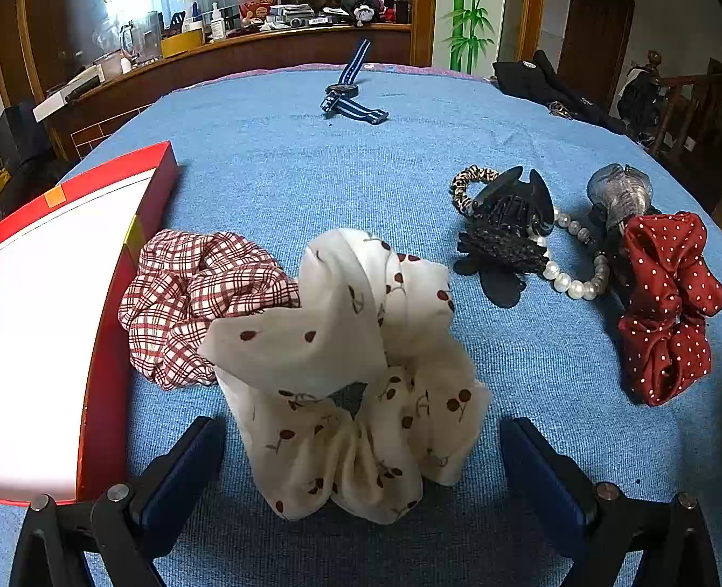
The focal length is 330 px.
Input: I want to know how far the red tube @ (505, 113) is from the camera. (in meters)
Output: not in frame
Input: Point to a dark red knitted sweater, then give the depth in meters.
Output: not in view
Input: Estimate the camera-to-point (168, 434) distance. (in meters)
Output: 0.105
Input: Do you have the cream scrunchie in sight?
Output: yes
